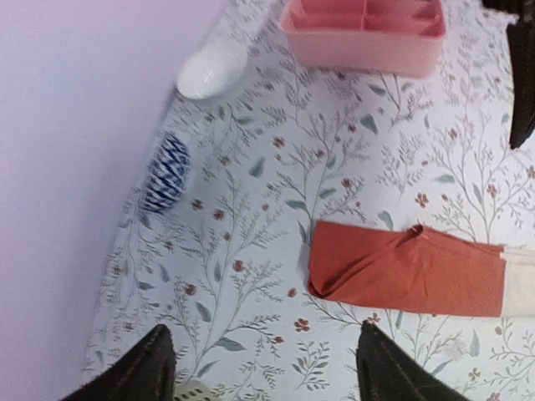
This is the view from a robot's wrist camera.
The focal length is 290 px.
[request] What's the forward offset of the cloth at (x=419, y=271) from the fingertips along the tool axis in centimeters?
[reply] 13.9 centimetres
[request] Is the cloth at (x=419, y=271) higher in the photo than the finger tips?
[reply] yes
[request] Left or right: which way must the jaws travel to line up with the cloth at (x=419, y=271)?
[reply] right
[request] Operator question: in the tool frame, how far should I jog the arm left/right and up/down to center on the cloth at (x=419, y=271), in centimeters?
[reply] right 15.9 centimetres, then down 9.4 centimetres
